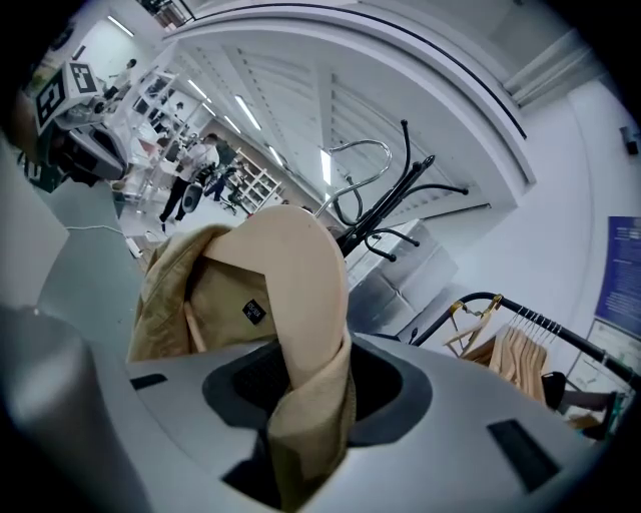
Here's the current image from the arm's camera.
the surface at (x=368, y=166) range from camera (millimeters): 2257
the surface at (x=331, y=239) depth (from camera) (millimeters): 94
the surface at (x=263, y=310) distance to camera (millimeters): 123
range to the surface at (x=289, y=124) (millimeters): 2647
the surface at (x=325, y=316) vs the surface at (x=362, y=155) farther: surface at (x=362, y=155)
